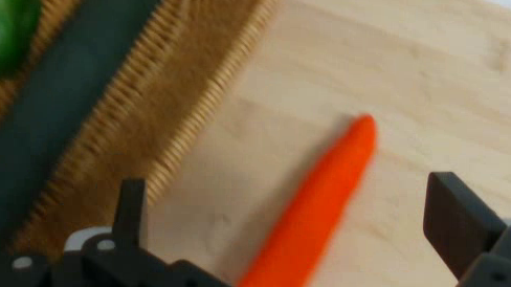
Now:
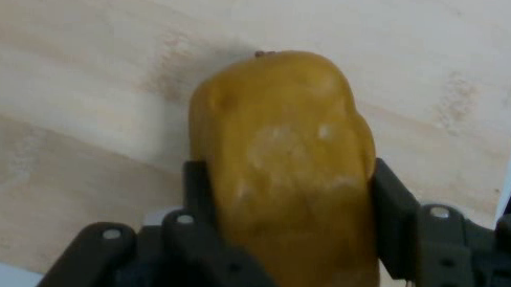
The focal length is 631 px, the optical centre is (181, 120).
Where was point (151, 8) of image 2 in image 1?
out of view
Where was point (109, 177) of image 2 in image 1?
out of view
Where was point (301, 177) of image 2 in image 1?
out of view
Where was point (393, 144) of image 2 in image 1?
out of view
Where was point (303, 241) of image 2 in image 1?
out of view
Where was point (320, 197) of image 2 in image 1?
out of view
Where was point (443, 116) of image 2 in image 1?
out of view
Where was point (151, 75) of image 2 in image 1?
out of view
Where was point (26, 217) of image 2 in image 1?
out of view
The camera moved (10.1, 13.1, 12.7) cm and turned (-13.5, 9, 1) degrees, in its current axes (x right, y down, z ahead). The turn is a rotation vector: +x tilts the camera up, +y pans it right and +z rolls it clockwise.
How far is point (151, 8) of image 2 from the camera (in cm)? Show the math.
Same point in image 1: out of view, so can't triangulate
Depth by eye ≈ 22.6 cm
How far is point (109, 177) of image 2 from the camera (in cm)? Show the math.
Same point in image 1: out of view, so can't triangulate
Depth by eye ≈ 21.6 cm
